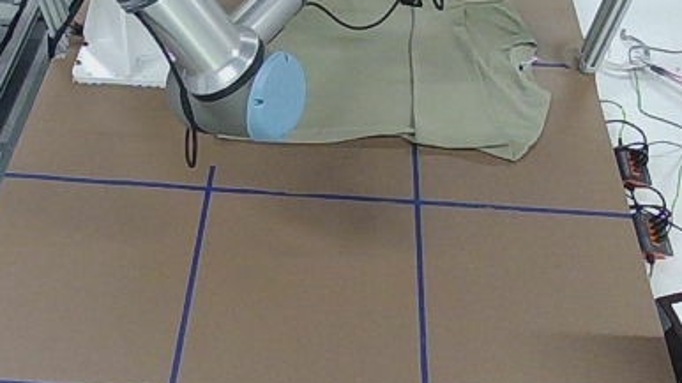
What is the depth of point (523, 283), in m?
1.14
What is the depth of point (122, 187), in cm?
125.7
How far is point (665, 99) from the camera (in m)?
1.54
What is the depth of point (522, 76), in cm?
142.9
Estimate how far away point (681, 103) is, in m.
1.53
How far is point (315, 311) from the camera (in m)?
1.11
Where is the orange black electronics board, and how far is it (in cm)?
(633, 165), 137.4 cm
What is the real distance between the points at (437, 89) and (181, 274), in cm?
68.4
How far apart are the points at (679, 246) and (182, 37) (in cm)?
108.1
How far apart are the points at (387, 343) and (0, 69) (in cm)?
202.5
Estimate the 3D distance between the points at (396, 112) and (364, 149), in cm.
12.3
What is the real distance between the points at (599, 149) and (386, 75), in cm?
46.7
